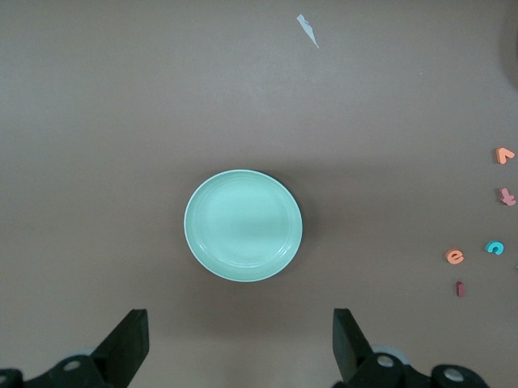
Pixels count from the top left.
TCP approach distance the green plate @ (x=244, y=220) - 37.4 centimeters
